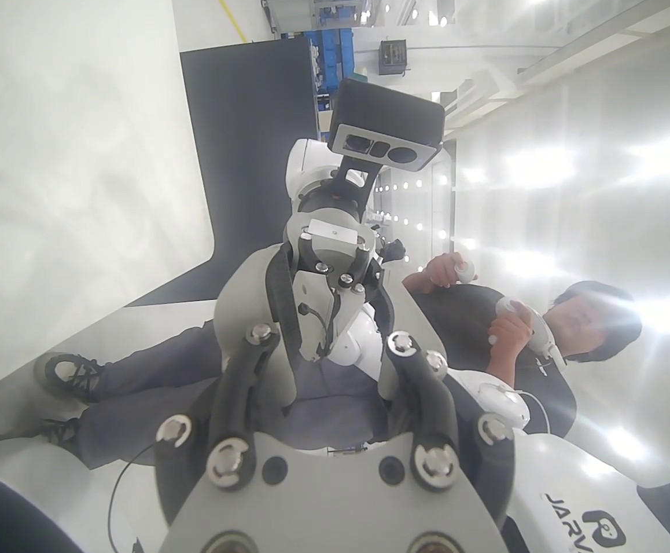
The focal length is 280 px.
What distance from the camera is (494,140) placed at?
5398mm

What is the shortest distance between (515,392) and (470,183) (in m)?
6.718

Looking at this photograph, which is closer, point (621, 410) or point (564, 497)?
point (564, 497)

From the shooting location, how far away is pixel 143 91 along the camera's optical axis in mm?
404

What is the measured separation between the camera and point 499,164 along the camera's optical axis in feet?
17.407

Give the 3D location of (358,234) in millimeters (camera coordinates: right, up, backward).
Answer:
(19, 33, -223)

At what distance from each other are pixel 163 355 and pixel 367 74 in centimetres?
641.7

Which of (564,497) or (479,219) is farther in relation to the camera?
(479,219)

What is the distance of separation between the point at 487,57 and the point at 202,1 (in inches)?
197.14

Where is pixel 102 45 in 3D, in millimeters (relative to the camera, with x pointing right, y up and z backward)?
(-295, 292, -322)

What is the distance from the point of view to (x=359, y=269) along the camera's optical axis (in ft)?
0.681

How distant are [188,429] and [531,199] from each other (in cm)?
592.2

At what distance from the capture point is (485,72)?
4.871m

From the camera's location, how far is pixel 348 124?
16.7 centimetres

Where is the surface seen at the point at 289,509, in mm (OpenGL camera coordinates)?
(-9, -46, -53)

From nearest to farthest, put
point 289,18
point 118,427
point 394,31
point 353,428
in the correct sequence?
point 353,428 < point 118,427 < point 289,18 < point 394,31

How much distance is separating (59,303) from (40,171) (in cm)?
12.6

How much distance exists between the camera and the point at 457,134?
249.80 inches

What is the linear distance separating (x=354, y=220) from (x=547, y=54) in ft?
20.453

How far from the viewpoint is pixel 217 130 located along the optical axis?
78.9 cm

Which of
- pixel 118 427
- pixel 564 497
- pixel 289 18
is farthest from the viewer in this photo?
pixel 289 18

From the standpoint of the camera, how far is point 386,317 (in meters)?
0.118
